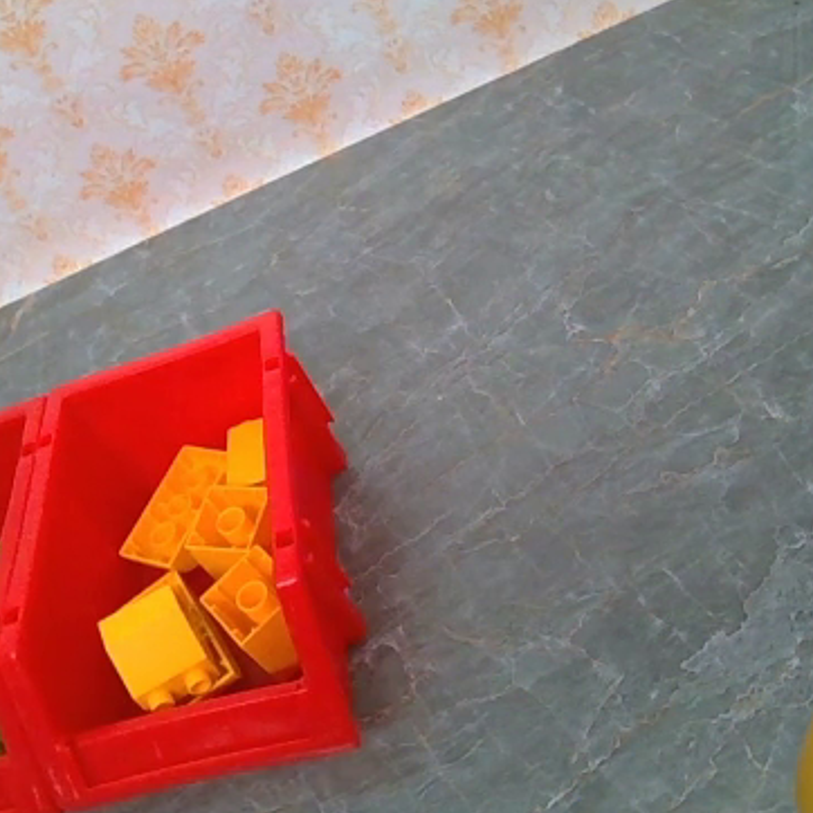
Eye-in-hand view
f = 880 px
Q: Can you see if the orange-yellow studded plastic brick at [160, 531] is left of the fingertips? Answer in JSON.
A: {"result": true}
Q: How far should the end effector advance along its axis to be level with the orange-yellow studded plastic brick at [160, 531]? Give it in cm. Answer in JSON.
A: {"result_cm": 26}
